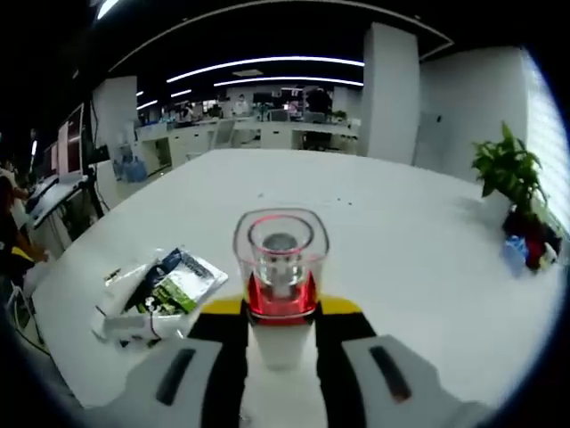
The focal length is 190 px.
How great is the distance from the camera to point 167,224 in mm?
362

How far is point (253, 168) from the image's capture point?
2.231 ft

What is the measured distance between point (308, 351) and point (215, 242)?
23.9 cm

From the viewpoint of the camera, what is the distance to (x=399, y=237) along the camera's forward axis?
0.33 meters

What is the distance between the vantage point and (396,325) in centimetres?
17.2

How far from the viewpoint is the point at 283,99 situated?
4.25 metres

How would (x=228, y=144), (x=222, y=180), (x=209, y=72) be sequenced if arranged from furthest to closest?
1. (x=209, y=72)
2. (x=228, y=144)
3. (x=222, y=180)

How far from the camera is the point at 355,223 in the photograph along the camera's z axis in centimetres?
37.3

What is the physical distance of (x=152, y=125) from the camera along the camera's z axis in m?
2.56

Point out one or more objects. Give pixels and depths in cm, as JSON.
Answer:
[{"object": "upright bottle", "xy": [280, 267], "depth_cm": 7.5}]

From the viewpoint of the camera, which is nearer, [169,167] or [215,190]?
[215,190]

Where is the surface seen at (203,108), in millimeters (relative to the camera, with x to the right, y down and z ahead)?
(-2302, -3022, 4437)

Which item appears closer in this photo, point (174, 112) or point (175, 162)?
point (175, 162)

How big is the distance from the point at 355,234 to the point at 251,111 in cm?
564.3

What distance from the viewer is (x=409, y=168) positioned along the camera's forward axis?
0.79 m

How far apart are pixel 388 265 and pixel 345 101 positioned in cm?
590.4

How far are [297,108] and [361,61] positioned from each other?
216.5 cm

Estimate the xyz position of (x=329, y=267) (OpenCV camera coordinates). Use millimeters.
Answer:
(70, 84, 270)
